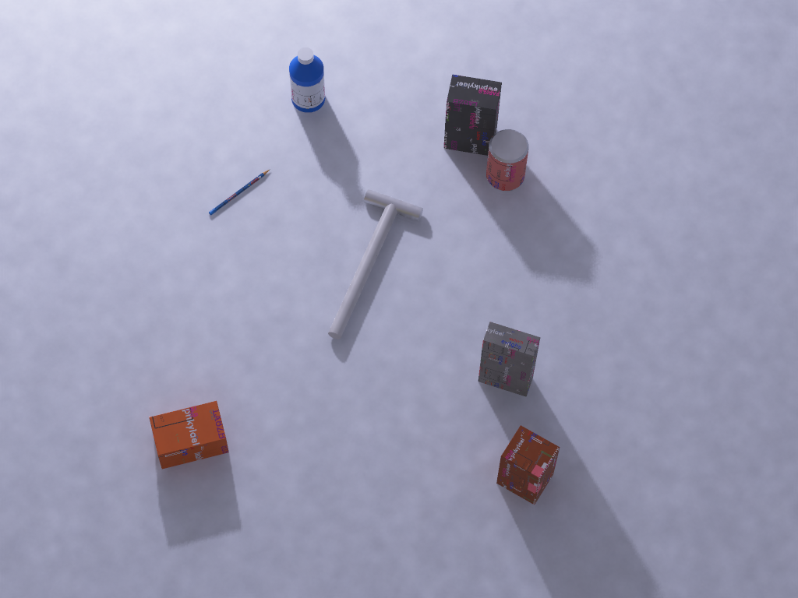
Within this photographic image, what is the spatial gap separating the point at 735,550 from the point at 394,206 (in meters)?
0.887

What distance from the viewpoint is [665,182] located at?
3.396 metres

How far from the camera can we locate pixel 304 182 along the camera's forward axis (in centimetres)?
338.8

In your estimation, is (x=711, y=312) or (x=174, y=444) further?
(x=711, y=312)

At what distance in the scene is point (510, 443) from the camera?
9.878ft

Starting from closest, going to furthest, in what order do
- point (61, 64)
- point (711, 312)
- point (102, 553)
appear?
point (102, 553) < point (711, 312) < point (61, 64)

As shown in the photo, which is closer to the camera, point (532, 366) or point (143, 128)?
point (532, 366)

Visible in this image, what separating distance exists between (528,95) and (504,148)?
0.746 ft

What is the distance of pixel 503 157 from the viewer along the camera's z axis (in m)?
3.289

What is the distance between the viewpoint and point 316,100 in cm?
343.2

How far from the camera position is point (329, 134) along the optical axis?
3.438 metres

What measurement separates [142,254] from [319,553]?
0.675m

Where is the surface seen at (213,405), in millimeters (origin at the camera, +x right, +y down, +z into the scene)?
(-323, 186, 3107)

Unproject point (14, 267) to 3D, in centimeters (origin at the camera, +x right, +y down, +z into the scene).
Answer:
(-71.3, -5.9, 329.9)

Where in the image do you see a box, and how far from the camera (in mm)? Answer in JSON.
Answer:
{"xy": [188, 434], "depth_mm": 3081}

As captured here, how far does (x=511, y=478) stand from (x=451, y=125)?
705 mm

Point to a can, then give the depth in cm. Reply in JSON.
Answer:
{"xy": [506, 160], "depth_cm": 328.6}

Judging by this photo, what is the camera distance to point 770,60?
352.5 centimetres

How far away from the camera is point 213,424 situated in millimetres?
3090
